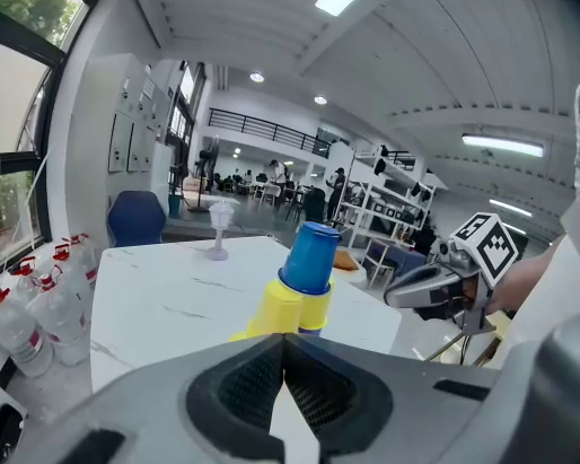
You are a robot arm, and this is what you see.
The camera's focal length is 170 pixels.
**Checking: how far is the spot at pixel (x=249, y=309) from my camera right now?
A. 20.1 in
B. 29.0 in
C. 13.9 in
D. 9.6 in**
C. 13.9 in

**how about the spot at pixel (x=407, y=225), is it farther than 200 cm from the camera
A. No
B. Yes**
B. Yes

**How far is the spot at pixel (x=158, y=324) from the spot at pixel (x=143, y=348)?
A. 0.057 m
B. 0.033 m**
A. 0.057 m

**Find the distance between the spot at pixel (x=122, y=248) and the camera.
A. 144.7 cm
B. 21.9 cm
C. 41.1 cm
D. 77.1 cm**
C. 41.1 cm

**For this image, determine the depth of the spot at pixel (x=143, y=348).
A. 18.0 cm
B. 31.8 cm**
A. 18.0 cm

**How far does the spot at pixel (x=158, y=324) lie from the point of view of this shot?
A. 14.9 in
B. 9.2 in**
B. 9.2 in

